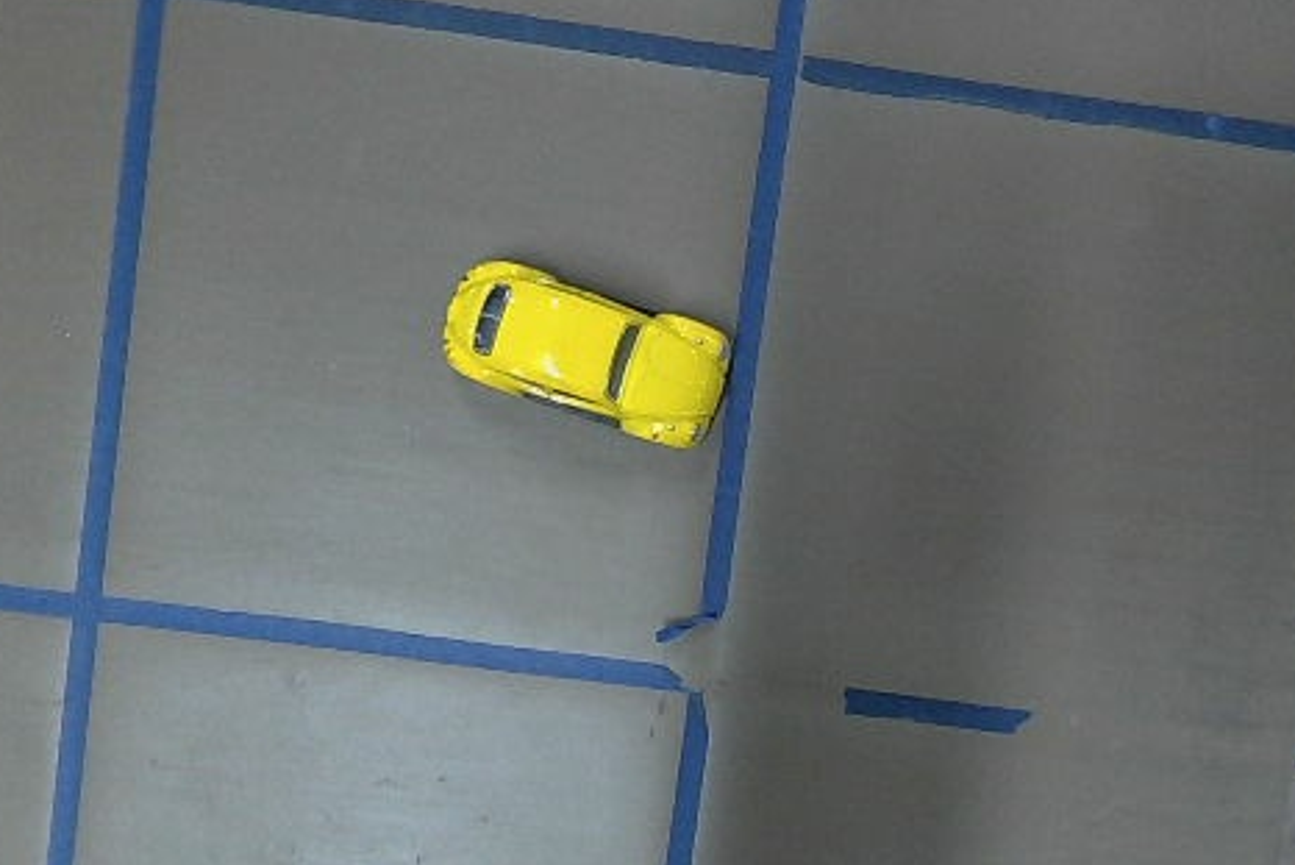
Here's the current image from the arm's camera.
[request] The car less wide than 3 inches?
[reply] yep
[request] Roughly how long would you say the car is?
[reply] 4.2 inches
